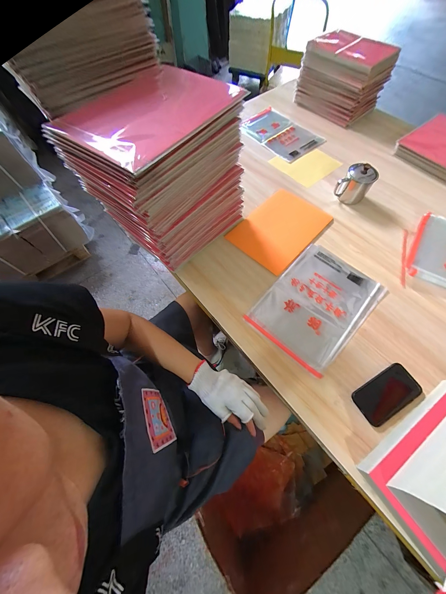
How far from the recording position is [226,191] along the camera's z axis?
1.890 ft

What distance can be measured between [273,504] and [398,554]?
0.573 m

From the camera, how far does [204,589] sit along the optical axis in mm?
934

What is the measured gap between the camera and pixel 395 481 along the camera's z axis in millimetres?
391

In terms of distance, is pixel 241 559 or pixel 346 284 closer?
pixel 346 284

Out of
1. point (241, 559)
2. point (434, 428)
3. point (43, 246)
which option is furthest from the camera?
point (43, 246)

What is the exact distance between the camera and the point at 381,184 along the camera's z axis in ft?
2.378

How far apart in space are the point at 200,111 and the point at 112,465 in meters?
0.701

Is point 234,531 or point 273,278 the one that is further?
point 234,531

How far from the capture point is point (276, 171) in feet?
2.664

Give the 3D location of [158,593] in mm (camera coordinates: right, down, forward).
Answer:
(-275, 1270, 935)

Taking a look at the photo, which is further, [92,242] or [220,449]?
[92,242]

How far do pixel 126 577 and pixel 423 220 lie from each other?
1011mm

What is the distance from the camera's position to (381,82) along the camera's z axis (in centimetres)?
90.1

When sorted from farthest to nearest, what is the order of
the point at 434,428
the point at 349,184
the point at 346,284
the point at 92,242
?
the point at 92,242, the point at 349,184, the point at 346,284, the point at 434,428

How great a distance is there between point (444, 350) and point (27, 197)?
6.784 ft

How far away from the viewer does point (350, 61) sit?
0.950 metres

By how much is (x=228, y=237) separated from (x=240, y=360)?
2.061 ft

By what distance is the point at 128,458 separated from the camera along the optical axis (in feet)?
0.777

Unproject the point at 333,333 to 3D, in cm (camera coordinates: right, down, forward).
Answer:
(28.2, 9.3, 55.9)

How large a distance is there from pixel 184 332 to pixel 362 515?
2.580ft

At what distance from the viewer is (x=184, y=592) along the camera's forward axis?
0.932 metres

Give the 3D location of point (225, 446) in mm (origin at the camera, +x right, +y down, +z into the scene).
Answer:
(5, 344, 499)
